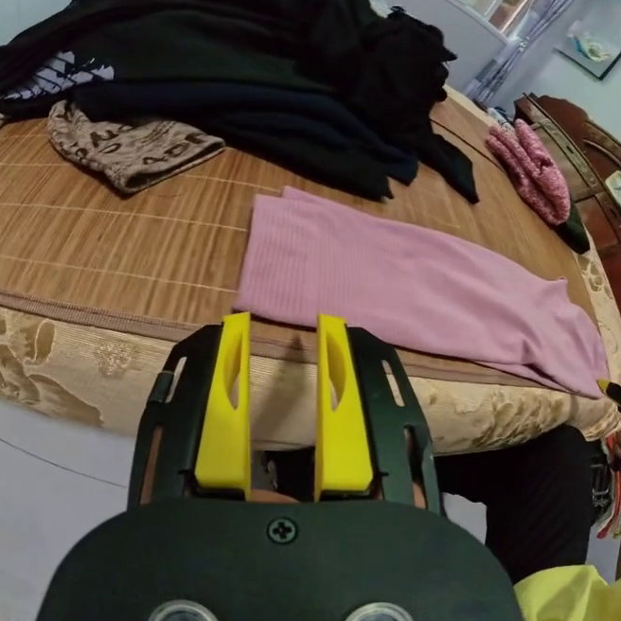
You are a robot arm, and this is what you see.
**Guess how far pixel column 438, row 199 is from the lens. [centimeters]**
56.6 cm

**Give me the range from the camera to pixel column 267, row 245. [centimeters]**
30.1 cm

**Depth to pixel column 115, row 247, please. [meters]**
0.256 m

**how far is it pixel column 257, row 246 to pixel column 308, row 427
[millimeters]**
218 mm

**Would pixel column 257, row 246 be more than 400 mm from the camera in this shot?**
no

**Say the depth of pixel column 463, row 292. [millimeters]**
392 mm

